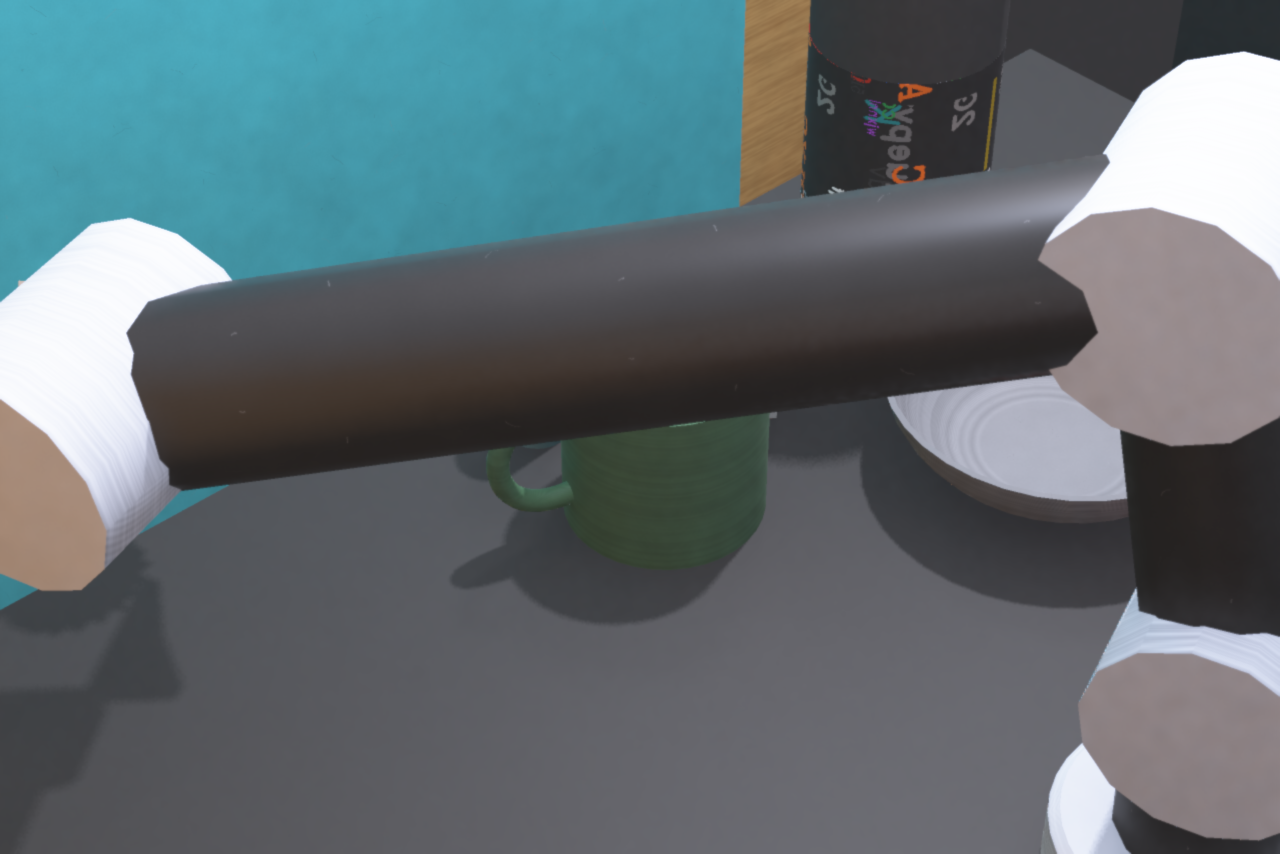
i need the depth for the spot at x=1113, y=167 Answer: Roughly 68.9 cm.
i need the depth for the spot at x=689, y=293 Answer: Roughly 69.7 cm.
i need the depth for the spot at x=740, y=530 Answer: Roughly 101.3 cm.
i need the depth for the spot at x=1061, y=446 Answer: Roughly 106.2 cm.
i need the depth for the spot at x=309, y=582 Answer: Roughly 100.4 cm.
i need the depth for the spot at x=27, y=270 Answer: Roughly 122.6 cm.
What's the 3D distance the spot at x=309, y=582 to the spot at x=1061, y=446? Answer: Roughly 34.4 cm.
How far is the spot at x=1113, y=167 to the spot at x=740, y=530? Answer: Roughly 35.9 cm.
